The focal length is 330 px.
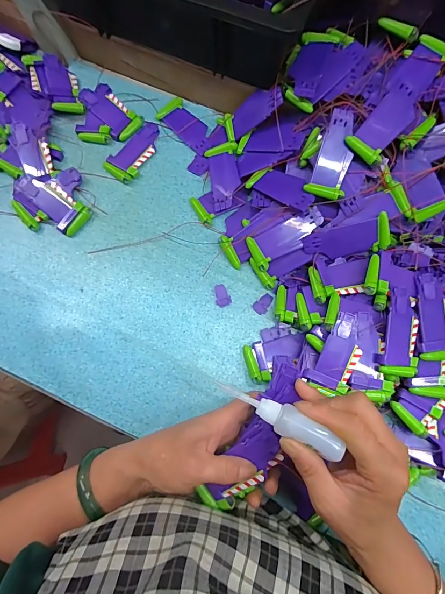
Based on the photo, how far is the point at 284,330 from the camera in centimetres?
39.1

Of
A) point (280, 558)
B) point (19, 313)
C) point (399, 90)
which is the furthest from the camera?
point (19, 313)

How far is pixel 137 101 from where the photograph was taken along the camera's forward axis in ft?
1.51

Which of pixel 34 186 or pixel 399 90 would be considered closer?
pixel 399 90

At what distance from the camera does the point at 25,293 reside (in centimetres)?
40.8

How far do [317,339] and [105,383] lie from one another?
24.5cm

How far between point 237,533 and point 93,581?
10.3cm

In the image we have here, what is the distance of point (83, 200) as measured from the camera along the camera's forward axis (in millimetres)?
424

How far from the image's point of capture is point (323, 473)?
23.6 centimetres

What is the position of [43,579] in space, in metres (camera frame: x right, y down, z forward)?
(-0.119, 0.186, 0.220)

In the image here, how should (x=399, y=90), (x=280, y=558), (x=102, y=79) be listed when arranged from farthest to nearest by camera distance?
(x=102, y=79) → (x=399, y=90) → (x=280, y=558)

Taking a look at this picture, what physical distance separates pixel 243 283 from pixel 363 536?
263mm

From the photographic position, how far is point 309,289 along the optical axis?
37.8cm

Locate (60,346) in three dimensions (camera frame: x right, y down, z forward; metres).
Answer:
(-0.189, 0.058, 0.389)

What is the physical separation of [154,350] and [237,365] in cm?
10.0

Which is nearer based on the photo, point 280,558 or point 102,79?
point 280,558

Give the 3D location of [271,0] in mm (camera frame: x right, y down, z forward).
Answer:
(58, -353, 396)

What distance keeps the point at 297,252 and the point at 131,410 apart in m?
0.26

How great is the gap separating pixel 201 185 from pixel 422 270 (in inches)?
11.03

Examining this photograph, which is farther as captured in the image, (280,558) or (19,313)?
(19,313)

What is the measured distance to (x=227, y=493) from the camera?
29.8 centimetres

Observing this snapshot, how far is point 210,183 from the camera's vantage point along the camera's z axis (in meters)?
0.43

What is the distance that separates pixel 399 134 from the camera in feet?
1.14
